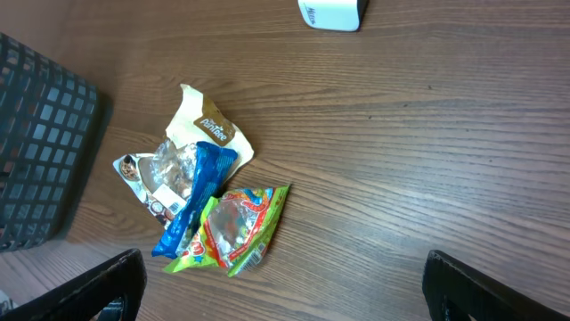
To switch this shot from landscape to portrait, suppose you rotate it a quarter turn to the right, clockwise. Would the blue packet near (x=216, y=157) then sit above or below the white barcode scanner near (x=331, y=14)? Above.
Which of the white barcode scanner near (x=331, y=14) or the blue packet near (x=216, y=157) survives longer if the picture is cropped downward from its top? The blue packet.
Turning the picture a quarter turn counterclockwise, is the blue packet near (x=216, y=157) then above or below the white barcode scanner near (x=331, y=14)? Below.
